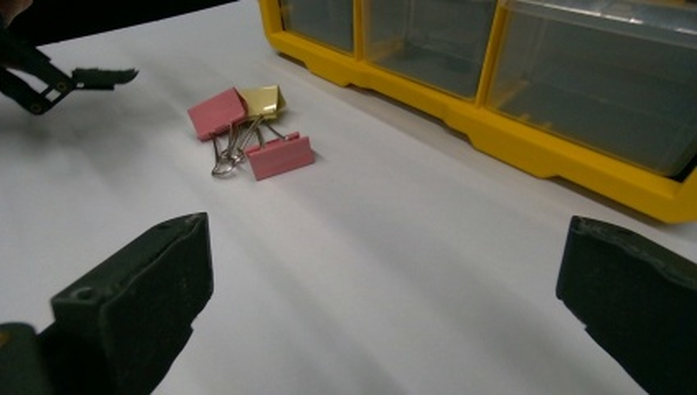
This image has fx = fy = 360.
From where this photo was taken, how far away is pixel [133, 167] (cm)? Leave out the unit. -> 26.2
Could you estimate how far pixel [469, 255] is from the camera (cm)? Leave out the unit. -> 18.8
Range to pixel [329, 231] (cm)? Leave out the unit. -> 20.7
